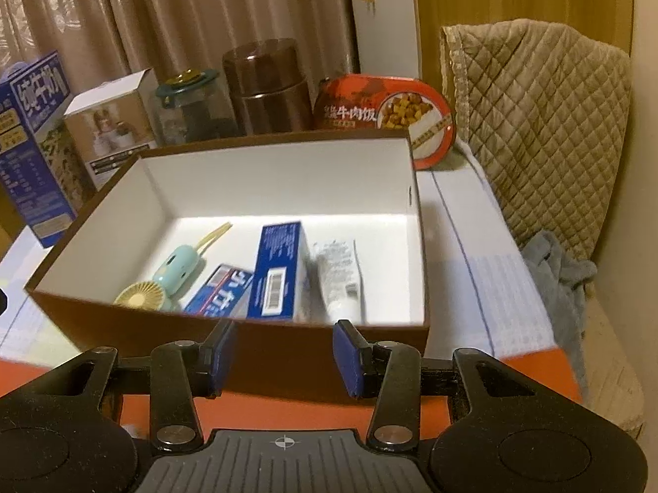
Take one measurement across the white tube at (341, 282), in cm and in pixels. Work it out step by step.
Physical size ≈ 4.1 cm
Opposite edges: (320, 286), (360, 280)
Size in the image = √((360 - 320)² + (286 - 280)²) = 40 px
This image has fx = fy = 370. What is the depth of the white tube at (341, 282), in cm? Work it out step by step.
Distance from the camera = focal length × physical size / size in the image = 370 × 4.1 / 40 = 37.9 cm
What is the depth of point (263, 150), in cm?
41.6
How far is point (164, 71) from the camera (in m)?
1.329
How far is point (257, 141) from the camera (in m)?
0.410
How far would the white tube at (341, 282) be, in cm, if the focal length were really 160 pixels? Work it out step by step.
Distance from the camera = focal length × physical size / size in the image = 160 × 4.1 / 40 = 16.4 cm
